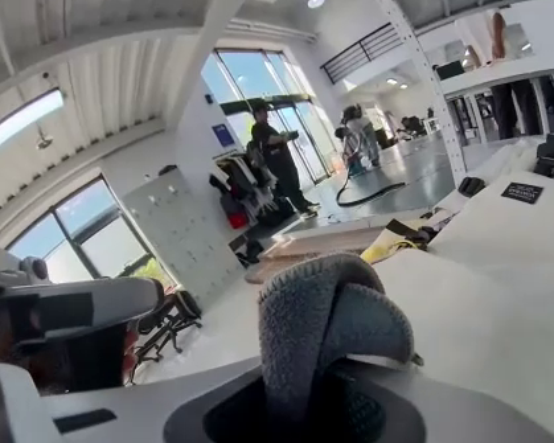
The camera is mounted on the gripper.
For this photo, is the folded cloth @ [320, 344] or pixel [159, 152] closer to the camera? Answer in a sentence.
Looking at the folded cloth @ [320, 344] and pixel [159, 152], what sits nearer the lens is the folded cloth @ [320, 344].
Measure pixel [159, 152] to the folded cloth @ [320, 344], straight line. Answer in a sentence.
The distance separating pixel [159, 152] and the folded cloth @ [320, 344] is roughly 3.69 metres.
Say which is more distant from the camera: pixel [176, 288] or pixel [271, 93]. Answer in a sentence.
Of pixel [176, 288] and pixel [271, 93], the one with the larger depth is pixel [271, 93].
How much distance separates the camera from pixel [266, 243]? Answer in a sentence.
Pixel [266, 243] lies at roughly 3.12 metres from the camera.
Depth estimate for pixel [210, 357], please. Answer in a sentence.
From where the picture was taken, pixel [210, 357] is about 1.56 metres away.
